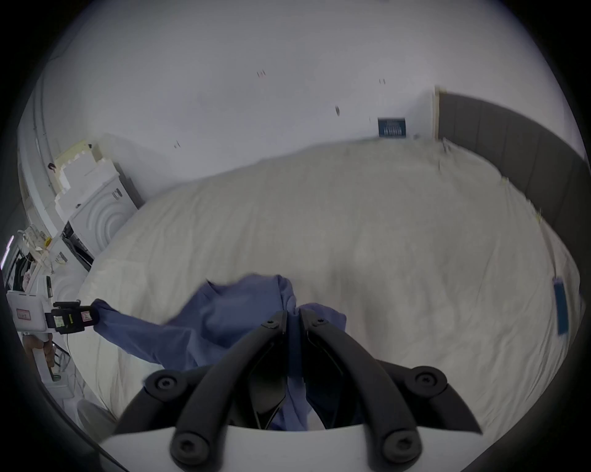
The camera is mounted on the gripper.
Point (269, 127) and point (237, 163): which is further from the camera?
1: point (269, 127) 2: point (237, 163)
2: point (237, 163)
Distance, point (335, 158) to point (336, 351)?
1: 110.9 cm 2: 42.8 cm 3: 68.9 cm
3: 68.9 cm
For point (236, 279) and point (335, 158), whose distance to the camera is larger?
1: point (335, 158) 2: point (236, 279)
1: point (335, 158)
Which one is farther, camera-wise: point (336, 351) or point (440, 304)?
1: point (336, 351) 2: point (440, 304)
2: point (440, 304)
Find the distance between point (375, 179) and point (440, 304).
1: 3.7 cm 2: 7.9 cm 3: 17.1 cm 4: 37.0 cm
4: 37.0 cm
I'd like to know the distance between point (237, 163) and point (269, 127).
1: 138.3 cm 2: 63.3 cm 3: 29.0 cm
3: 29.0 cm
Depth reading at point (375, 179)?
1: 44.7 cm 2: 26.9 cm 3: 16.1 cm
1: 44.7 cm
